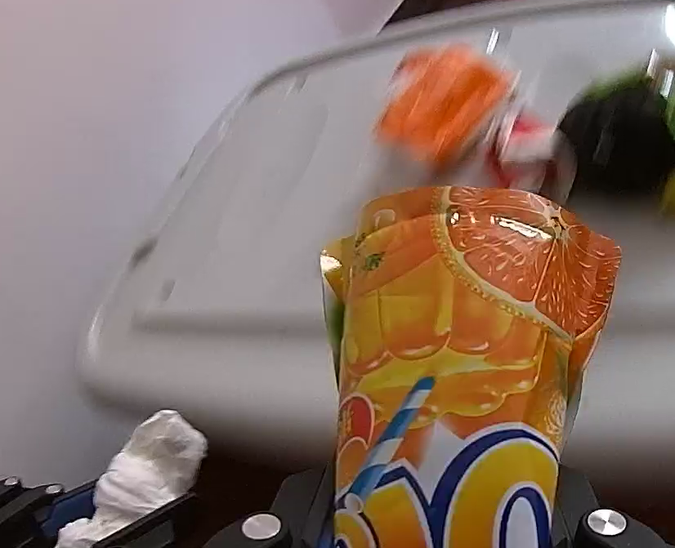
The spot at pixel (324, 342) lies at roughly 264 millimetres from the camera.
Checking the spot at pixel (268, 547) against the spot at pixel (520, 20), the one with less depth is the spot at pixel (268, 547).
The camera depth at the spot at pixel (400, 309) is 91 millimetres.
The image puts the spot at pixel (30, 121) at a depth of 568 millimetres.
The camera sees the spot at pixel (38, 281) at a depth of 592 millimetres.
